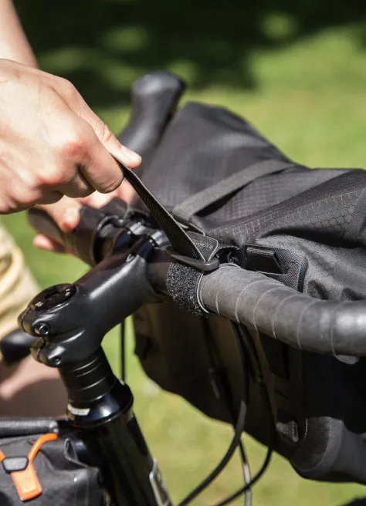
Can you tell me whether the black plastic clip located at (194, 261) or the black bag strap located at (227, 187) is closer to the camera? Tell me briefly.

The black plastic clip is closer.

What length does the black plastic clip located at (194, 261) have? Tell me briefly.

It comes to about 3.6 cm.

